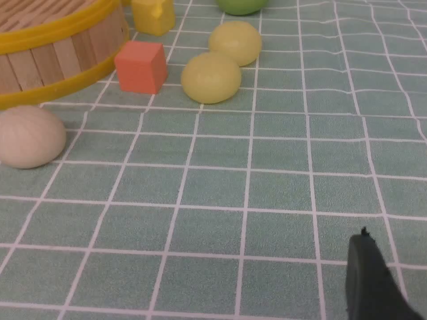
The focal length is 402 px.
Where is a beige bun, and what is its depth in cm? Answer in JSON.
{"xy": [27, 136], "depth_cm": 30.7}
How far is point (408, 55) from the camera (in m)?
0.444
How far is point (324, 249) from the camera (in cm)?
26.4
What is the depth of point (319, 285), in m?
0.245
